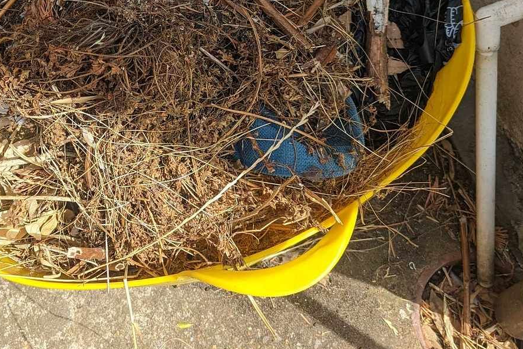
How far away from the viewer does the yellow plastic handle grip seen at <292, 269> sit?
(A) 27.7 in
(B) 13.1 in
(A)

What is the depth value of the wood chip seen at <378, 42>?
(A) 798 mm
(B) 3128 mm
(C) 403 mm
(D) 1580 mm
(A)

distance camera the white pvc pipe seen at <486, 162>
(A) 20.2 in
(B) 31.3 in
(B)

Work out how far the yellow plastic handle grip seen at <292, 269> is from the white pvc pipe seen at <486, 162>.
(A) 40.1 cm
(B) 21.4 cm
(B)

